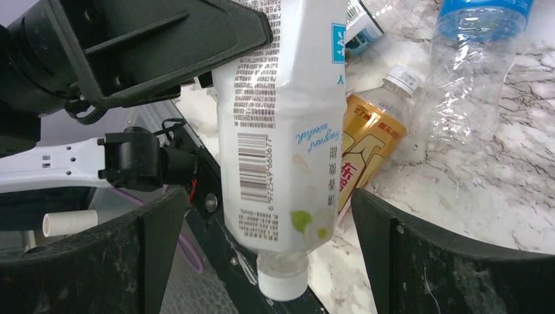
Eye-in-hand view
how far sideways is the bottle located at x=480, y=26 from the tool tip
(in centimeters) 16.0 cm right
Forward gap along the gripper's axis between gripper tips and the bottle located at x=480, y=26? (in centimeters) 12.8 cm
